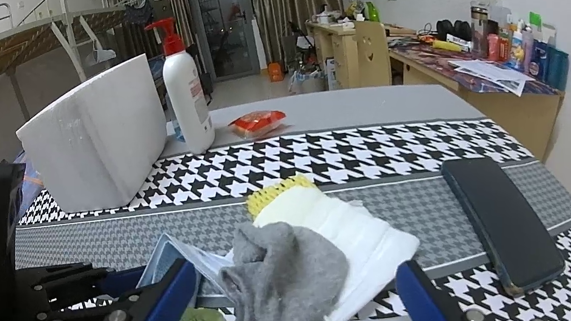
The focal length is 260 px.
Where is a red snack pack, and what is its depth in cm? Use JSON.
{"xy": [255, 124], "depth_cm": 35.0}
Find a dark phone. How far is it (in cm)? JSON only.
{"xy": [491, 211], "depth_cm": 18.3}
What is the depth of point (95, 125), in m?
0.223
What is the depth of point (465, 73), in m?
0.548
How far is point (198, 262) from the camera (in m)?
0.158
